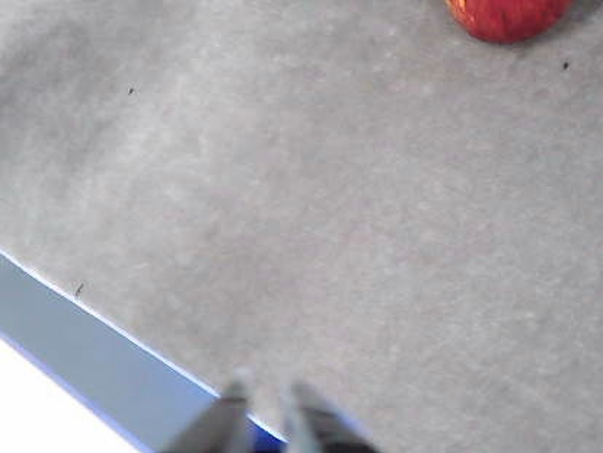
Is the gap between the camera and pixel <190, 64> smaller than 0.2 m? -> No.
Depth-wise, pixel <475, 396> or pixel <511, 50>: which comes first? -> Pixel <475, 396>.
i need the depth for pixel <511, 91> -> Roughly 0.384 m.
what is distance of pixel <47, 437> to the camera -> Roughly 0.398 m.
